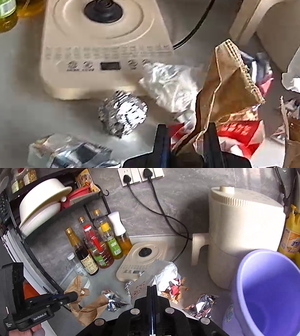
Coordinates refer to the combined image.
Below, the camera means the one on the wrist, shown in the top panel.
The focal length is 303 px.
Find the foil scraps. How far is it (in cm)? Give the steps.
Pixel: (122, 110)
Endpoints: (106, 98), (136, 128)
Size in pixels = sqrt((136 - 106)**2 + (128 - 98)**2) = 42 px
Physical size ~ 4.3 cm
Distance from the camera = focal length * physical size / size in pixels = 303 * 4.3 / 42 = 31.0 cm
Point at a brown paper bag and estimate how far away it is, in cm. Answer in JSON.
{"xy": [223, 86], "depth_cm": 12.9}
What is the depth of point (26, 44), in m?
0.377
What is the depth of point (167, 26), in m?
0.476
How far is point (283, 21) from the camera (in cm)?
42.5
